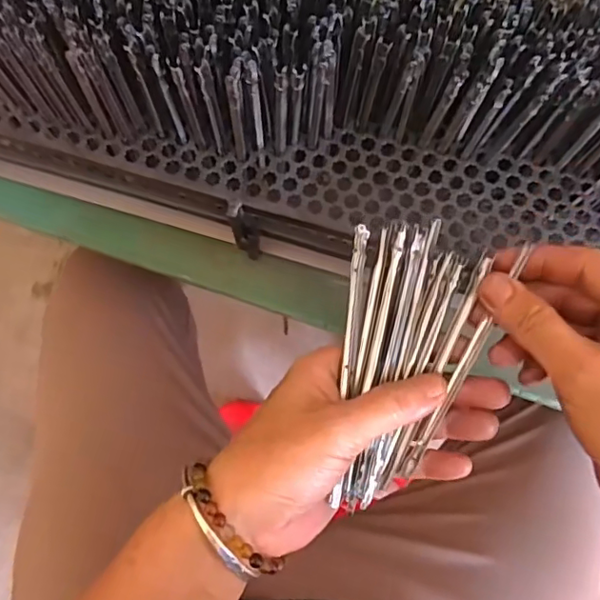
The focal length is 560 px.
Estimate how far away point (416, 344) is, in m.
0.265
